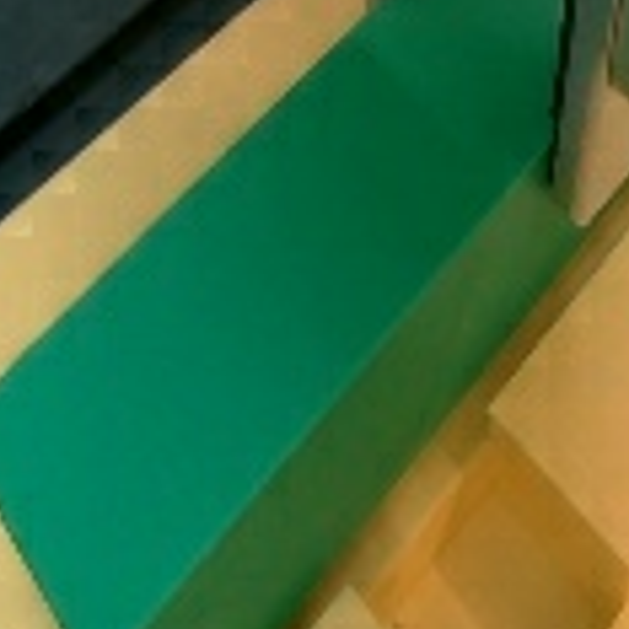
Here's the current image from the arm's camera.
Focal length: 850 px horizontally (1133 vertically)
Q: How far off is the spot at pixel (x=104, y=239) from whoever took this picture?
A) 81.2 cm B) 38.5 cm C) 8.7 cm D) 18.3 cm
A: D) 18.3 cm
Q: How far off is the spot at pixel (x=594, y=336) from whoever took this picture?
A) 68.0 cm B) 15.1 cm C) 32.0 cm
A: B) 15.1 cm
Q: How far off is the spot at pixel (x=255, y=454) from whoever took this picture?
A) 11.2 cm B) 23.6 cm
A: A) 11.2 cm
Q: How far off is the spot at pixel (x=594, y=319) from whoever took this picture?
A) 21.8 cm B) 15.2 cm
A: B) 15.2 cm
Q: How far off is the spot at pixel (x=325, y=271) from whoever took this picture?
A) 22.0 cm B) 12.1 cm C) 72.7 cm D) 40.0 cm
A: B) 12.1 cm
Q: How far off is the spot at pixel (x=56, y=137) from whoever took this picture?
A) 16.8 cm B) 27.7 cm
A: B) 27.7 cm
